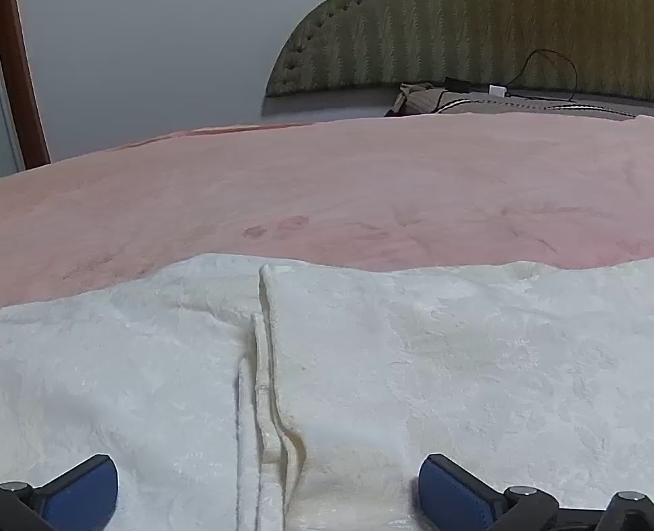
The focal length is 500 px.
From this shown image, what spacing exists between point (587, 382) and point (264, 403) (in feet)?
0.385

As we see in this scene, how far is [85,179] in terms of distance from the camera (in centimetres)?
52.7

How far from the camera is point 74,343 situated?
19.8cm

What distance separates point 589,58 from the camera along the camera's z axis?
1.442m

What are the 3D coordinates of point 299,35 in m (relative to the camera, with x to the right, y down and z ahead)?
(-0.066, -0.693, 1.376)

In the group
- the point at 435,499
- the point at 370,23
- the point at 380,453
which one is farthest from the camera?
the point at 370,23

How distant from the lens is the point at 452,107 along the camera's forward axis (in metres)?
1.165

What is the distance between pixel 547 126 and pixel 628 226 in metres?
0.374

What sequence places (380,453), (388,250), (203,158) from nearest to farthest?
(380,453) < (388,250) < (203,158)

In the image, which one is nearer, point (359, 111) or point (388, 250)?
point (388, 250)

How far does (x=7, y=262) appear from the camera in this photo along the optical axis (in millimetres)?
322

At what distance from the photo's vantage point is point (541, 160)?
1.641 ft

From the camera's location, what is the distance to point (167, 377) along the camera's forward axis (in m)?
0.181

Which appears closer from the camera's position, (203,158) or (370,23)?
(203,158)

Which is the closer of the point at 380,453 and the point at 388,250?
the point at 380,453

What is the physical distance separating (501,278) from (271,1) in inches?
55.08

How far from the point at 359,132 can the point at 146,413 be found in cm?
51.8

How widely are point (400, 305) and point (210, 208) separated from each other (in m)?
0.240

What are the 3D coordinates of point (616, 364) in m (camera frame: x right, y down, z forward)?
(0.114, 0.034, 0.168)

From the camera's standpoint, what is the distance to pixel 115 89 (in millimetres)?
1384

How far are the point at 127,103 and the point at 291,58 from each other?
51.7 cm

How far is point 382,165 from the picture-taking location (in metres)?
0.479

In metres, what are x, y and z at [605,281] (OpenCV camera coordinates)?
(0.142, 0.003, 0.226)
